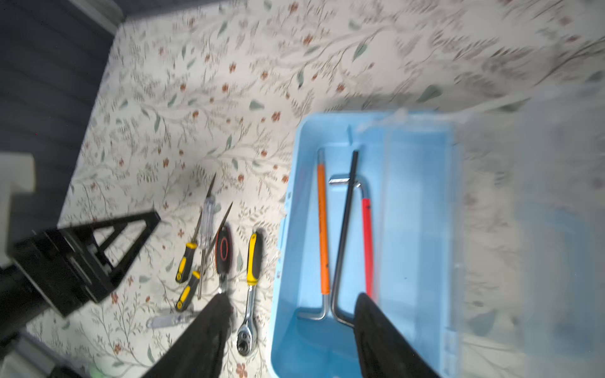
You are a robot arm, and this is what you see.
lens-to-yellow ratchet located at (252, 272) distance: 29.5cm
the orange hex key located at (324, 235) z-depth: 27.9cm
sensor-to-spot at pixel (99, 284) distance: 18.2cm
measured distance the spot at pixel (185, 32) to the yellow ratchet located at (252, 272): 48.9cm
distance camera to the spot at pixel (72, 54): 52.1cm
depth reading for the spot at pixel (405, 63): 29.4cm
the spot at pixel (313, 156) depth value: 29.8cm
